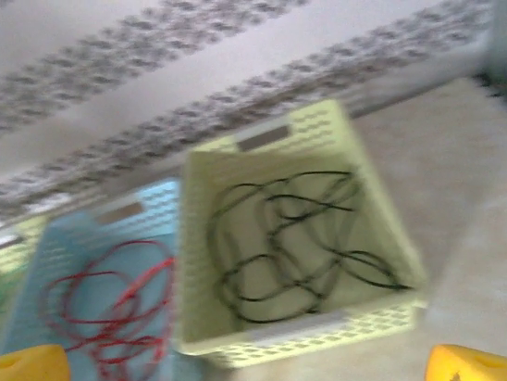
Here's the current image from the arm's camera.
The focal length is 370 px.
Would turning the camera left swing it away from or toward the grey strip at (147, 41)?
toward

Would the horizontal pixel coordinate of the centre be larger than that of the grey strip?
yes

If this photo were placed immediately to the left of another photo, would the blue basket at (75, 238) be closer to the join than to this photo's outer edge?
no

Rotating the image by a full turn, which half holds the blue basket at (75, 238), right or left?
left

